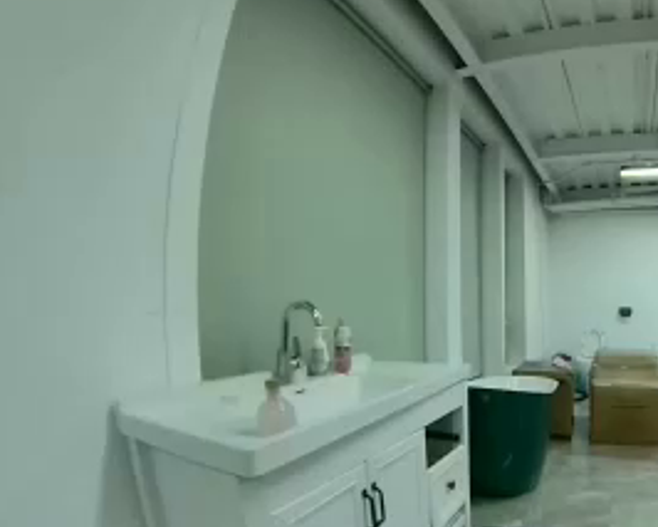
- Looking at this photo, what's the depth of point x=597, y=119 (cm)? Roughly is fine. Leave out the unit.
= 295
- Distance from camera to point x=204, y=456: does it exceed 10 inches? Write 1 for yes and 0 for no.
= 1
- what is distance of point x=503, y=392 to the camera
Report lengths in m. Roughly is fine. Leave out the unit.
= 1.51
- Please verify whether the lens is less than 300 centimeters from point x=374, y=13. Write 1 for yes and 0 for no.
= 1
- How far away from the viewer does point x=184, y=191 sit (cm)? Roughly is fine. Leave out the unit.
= 111
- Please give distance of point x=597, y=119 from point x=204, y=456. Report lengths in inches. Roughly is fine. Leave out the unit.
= 155
